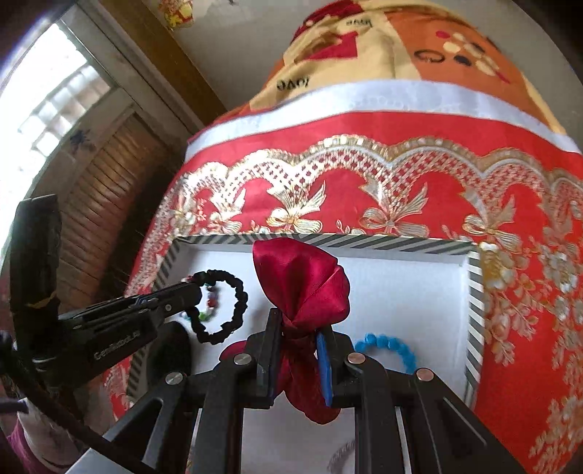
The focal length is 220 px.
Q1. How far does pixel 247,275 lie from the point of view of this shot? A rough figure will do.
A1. 0.24 m

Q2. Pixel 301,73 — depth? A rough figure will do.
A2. 0.26 m

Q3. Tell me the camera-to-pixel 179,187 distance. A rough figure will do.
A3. 0.36 m

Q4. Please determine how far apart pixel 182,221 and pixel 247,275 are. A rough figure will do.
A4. 0.19 m

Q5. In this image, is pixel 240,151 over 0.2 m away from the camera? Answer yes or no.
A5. Yes

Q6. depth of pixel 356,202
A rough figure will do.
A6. 0.22 m

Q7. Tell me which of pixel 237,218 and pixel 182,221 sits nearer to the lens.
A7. Pixel 237,218

